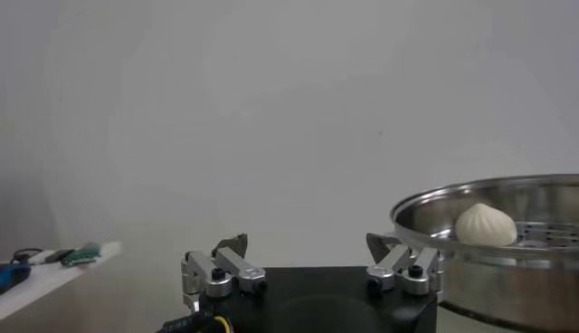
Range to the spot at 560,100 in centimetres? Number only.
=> 61.4
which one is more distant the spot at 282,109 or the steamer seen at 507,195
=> spot at 282,109
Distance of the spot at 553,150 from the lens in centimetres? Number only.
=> 62.6
